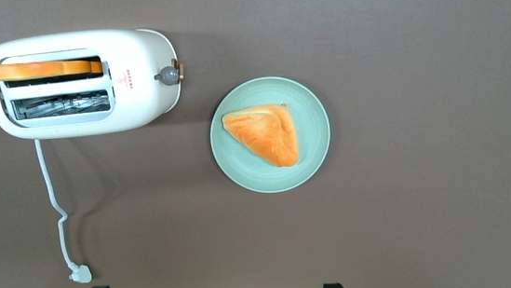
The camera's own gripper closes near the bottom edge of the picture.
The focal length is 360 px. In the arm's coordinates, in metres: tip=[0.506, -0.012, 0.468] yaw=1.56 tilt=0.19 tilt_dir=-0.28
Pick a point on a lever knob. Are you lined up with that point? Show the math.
Lever knob: pixel (168, 75)
Going straight down, the gripper lands at: (252, 105)
Error right in the picture ~ -0.102 m
Error up in the picture ~ 0.062 m
Picture right, in the arm's axes = (cos(yaw), sin(yaw)) = (cos(1.56), sin(1.56)) = (0.011, 1.000)
Picture up, in the arm's axes = (-sin(yaw), cos(yaw)) = (-1.000, 0.011)
Move = error right * picture right + error up * picture up = -0.102 * (0.011, 1.000) + 0.062 * (-1.000, 0.011) = (-0.063, -0.101) m
Goal = tip + move = (0.506, -0.012) + (-0.063, -0.101) = (0.443, -0.113) m
Distance to move = sqrt((-0.063)**2 + (-0.101)**2) = 0.119 m
Lined up (within 0.02 m)? 0.119 >= 0.02, so no
